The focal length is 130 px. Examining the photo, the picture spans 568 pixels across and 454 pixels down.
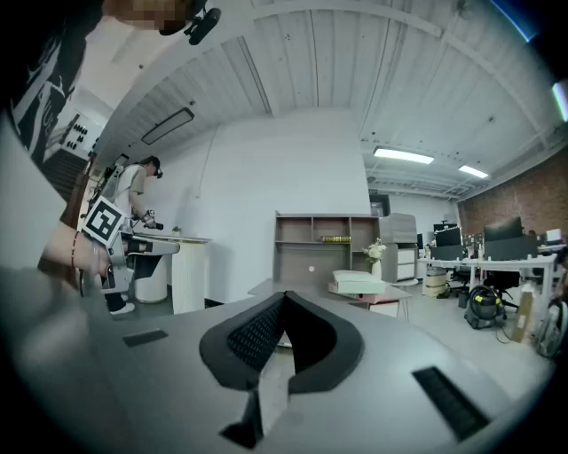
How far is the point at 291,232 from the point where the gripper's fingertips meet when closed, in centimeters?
111.8

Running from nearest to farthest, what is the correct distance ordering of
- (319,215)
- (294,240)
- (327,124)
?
(319,215) < (294,240) < (327,124)

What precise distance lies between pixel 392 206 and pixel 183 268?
4.701 meters

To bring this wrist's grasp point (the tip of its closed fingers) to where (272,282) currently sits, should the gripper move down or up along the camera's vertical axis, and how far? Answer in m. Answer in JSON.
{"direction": "down", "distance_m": 0.405}

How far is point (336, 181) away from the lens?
4.056 ft

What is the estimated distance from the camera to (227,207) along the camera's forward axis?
140.6cm

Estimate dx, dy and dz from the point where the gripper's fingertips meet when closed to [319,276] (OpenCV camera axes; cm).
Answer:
(31.9, 38.8, 100.2)

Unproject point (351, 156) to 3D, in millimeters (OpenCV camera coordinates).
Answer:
(724, -742, 1252)

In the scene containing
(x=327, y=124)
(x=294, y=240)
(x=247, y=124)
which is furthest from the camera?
(x=247, y=124)

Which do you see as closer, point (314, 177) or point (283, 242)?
point (283, 242)

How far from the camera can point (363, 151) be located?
198.5 cm

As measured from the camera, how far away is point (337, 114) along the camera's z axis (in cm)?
137.5

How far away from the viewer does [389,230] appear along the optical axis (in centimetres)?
116.8

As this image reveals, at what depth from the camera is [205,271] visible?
133.3cm

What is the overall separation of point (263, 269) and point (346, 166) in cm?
132.7

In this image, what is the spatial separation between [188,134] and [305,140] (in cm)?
210.5

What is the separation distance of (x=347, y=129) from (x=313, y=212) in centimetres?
113.3

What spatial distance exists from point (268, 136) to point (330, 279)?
5.671 feet

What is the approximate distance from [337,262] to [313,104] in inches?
79.69

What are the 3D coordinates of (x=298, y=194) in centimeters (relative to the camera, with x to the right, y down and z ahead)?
(14.1, -30.5, 128.2)

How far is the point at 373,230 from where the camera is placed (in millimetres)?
1066

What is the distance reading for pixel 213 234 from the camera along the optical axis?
1.384m

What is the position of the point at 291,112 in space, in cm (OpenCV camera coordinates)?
(10.1, -155.0, 150.2)

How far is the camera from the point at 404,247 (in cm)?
114.6

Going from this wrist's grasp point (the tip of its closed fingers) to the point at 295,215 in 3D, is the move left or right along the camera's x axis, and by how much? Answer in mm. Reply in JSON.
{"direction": "right", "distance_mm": 106}

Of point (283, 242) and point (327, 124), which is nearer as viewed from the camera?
point (283, 242)
